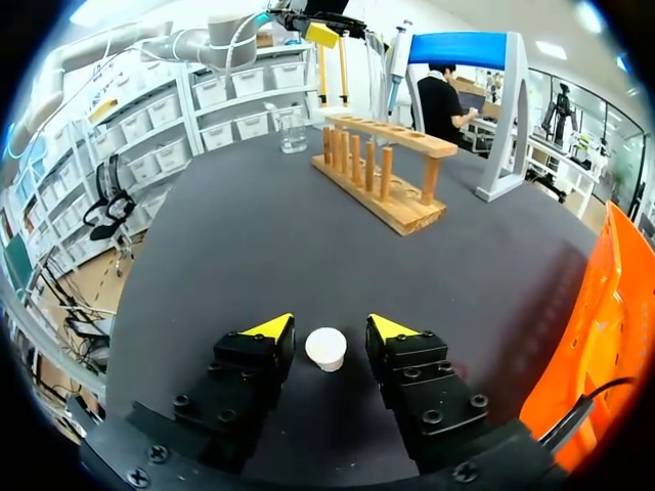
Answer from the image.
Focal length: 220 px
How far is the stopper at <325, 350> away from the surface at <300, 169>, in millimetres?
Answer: My estimate is 321 millimetres.
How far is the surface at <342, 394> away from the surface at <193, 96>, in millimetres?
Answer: My estimate is 2109 millimetres.
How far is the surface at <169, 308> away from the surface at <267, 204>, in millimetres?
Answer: My estimate is 179 millimetres.
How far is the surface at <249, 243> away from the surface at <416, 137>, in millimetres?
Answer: My estimate is 201 millimetres.
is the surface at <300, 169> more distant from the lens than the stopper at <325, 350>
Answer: Yes
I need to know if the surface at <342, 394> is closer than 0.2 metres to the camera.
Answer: Yes
